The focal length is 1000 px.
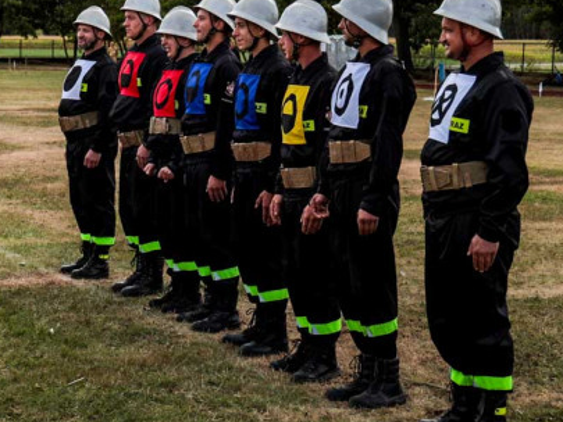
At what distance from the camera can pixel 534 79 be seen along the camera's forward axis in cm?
5146

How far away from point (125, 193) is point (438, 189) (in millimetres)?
4014

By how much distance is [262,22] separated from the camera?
7.41 meters

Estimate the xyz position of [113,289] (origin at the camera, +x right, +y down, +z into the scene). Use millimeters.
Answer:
(-1499, 703, 8867)

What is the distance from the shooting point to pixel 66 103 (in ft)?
30.3

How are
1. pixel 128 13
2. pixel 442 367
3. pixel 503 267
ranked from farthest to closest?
pixel 128 13
pixel 442 367
pixel 503 267

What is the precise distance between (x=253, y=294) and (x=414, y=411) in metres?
1.72

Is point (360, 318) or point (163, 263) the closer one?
point (360, 318)

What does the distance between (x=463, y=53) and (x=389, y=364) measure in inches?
78.9

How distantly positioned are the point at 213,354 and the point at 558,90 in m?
39.9

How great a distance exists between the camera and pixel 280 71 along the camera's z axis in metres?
7.23

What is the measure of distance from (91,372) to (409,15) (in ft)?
146

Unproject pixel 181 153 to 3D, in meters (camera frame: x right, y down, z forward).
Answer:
(-0.82, -0.47, 8.17)

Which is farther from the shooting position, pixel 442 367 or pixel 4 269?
pixel 4 269

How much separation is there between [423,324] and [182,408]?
289 centimetres

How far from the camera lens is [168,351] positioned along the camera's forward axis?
716 centimetres

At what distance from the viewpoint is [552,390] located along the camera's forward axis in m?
6.82

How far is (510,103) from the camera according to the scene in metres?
5.52

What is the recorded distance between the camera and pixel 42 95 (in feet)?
122

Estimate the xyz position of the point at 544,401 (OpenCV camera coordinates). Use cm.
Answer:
(159, 116, 660)

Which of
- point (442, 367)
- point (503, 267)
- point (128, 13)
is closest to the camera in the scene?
point (503, 267)

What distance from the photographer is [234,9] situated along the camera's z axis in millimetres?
7547

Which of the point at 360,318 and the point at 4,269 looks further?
the point at 4,269
